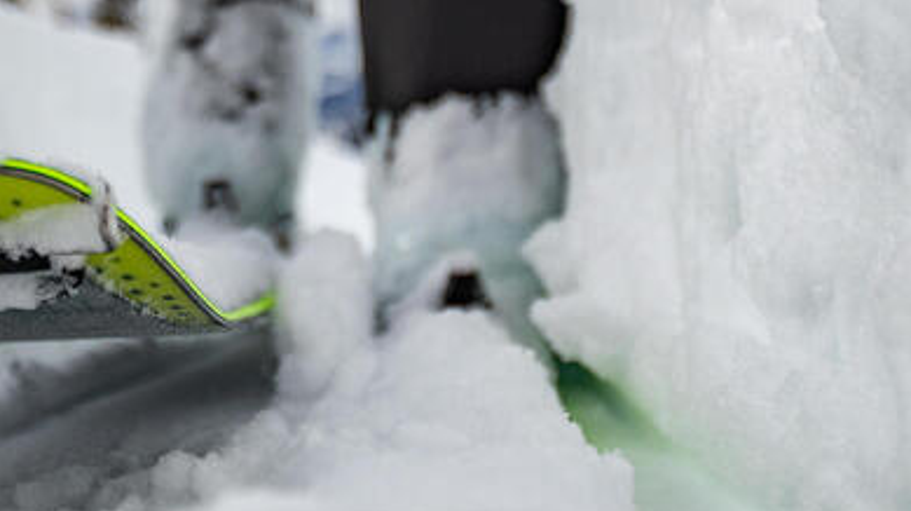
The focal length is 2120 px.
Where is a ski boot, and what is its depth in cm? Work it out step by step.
Position in the image: (464, 205)
Edges: (443, 305), (488, 94)
Span in the image = √((488 - 443)² + (305 - 94)²) = 216 px
True span ≈ 11.8 cm
Distance = focal length · true span / span in the image = 2120 · 11.8 / 216 = 115.8 cm
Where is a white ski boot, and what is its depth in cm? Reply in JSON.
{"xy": [233, 97], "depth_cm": 134.9}
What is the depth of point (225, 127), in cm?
134.0
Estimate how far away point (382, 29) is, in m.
1.215
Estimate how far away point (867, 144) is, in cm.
84.6
